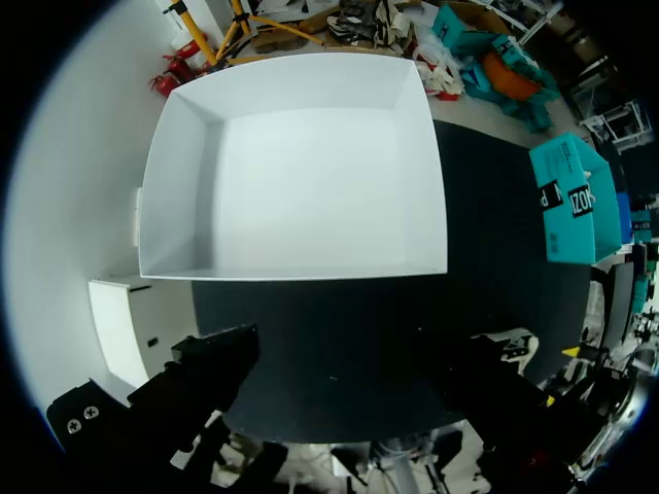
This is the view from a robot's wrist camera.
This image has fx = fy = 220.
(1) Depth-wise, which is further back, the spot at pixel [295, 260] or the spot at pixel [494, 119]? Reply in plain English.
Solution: Farther: the spot at pixel [494, 119]
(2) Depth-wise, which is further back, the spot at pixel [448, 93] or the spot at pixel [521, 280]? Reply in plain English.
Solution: Farther: the spot at pixel [448, 93]
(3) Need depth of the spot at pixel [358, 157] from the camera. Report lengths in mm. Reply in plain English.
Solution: The camera is 338 millimetres from the spot at pixel [358, 157].
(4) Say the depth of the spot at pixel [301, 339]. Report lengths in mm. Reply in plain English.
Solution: The depth is 344 millimetres.
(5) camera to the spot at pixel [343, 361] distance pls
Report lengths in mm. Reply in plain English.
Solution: Roughly 346 millimetres from the viewpoint.
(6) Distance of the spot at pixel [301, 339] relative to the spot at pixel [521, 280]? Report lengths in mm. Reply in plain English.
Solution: 476 millimetres
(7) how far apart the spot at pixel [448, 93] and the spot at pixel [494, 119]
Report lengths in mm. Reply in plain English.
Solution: Close to 474 millimetres.
